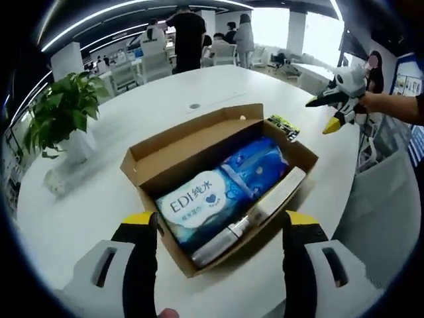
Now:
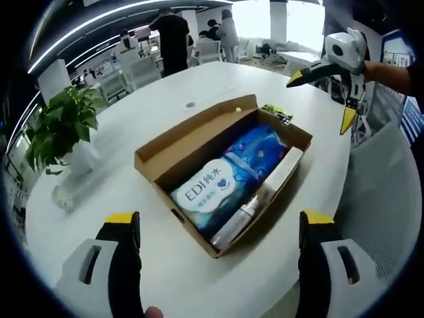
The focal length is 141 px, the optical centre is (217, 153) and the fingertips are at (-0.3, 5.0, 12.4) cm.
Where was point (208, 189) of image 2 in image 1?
[196, 203]
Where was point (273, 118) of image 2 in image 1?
[279, 132]
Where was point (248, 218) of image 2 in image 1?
[235, 239]
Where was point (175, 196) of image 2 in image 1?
[160, 204]
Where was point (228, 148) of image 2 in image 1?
[224, 160]
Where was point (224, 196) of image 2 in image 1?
[212, 213]
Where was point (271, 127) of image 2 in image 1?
[275, 142]
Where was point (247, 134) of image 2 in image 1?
[248, 146]
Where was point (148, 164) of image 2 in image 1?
[139, 164]
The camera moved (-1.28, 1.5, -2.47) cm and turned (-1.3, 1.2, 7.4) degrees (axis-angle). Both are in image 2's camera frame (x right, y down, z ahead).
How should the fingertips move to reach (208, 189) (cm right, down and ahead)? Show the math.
Match in image 1: (196, 203)
Lens distortion: too large to triangulate
Depth: about 22.5 cm
Right of the camera = (x - centre x) * depth / focal length = (208 - 217) * 22.5 / 141 = -1.4 cm
Down from the camera = (y - centre y) * depth / focal length = (189 - 153) * 22.5 / 141 = 5.7 cm
From the fingertips = (right, down, depth) - fingertips = (-1.4, 5.7, 22.5) - (-0.3, 5.0, 12.4) = (-1.1, 0.7, 10.1) cm
Between the fingers? no
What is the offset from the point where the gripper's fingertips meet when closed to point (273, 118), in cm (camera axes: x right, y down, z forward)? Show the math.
Match in image 1: (279, 132)
Lens distortion: small
Without the rotation = (279, 132) rotated by (1.3, -1.2, -7.4) degrees = (272, 121)
Shift in y = 121 - 118 = 3 px, too small to triangulate
Depth: about 30.9 cm
Right of the camera: about 13.4 cm
Down from the camera: about -8.4 cm
From the fingertips = (right, down, depth) - fingertips = (13.4, -8.4, 30.9) - (-0.3, 5.0, 12.4) = (13.7, -13.4, 18.5) cm
Between the fingers? no
